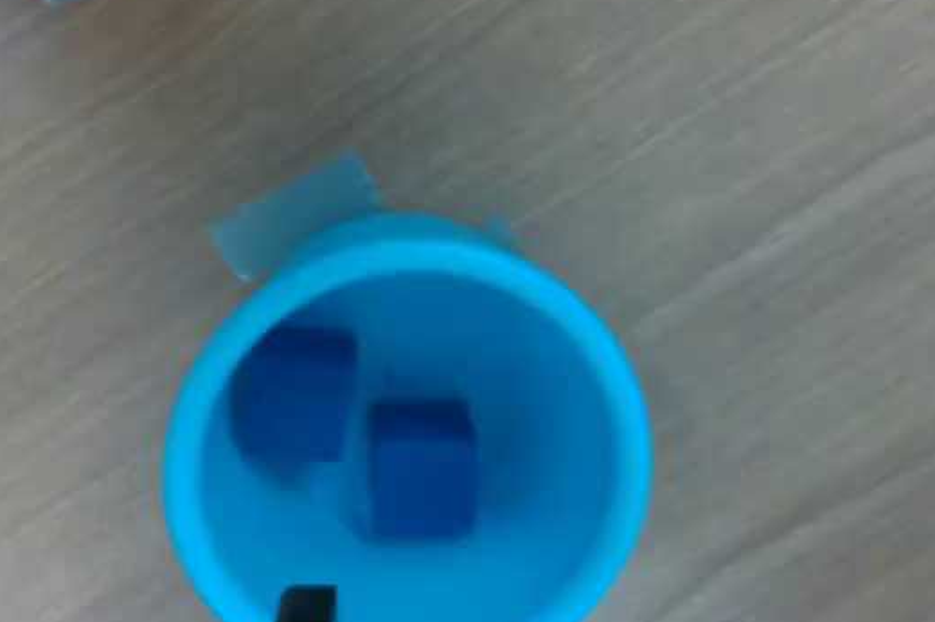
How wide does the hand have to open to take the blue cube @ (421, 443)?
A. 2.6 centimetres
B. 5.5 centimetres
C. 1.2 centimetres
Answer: A.
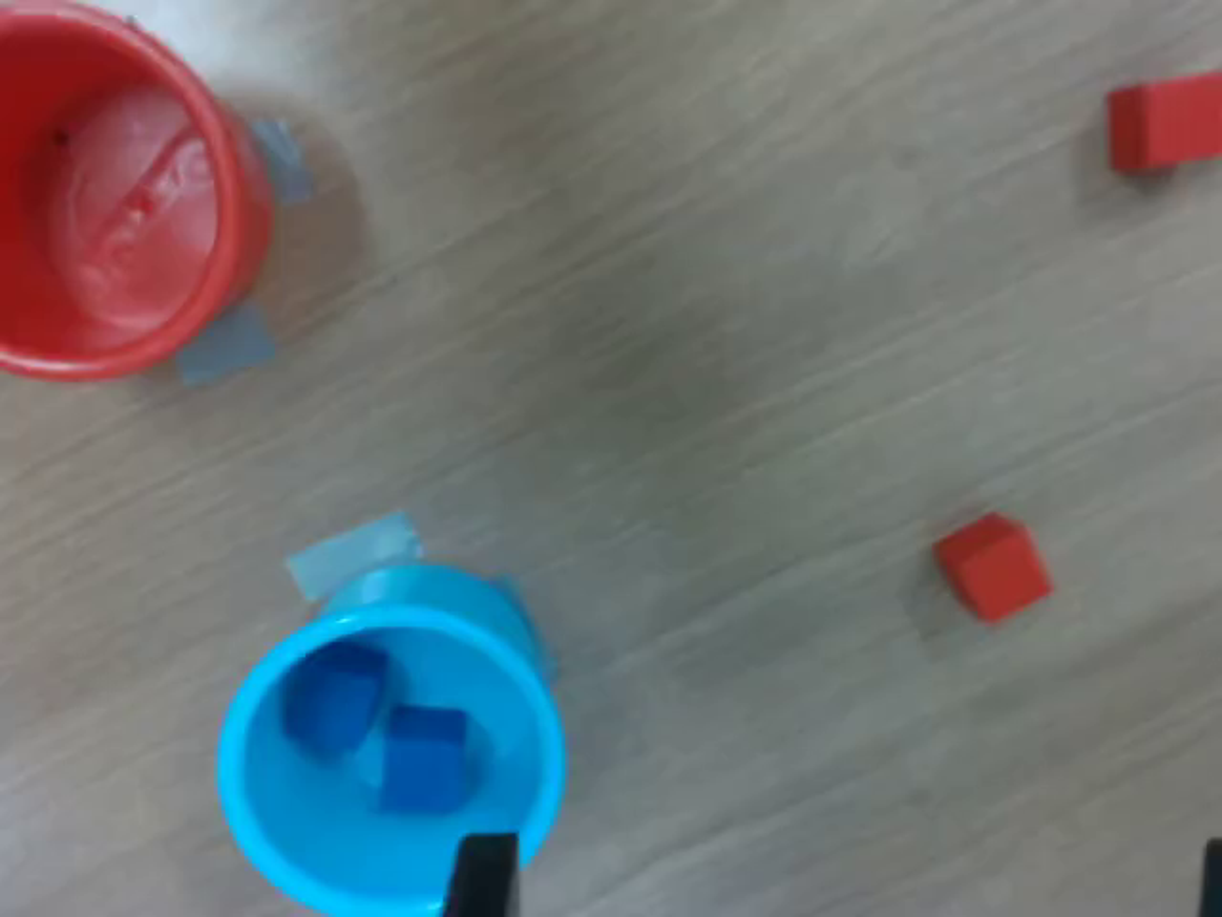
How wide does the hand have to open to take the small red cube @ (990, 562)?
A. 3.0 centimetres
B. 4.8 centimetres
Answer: A.
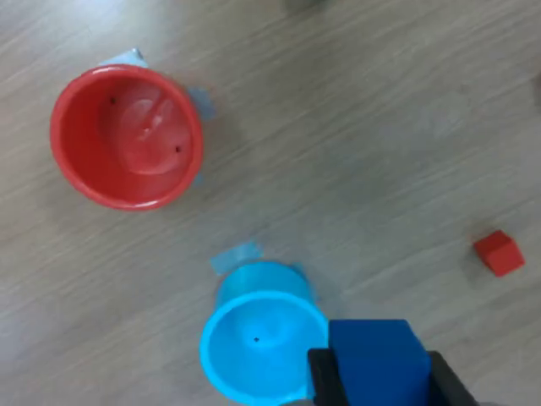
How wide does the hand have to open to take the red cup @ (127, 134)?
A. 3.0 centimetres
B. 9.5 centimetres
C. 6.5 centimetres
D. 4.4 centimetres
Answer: B.
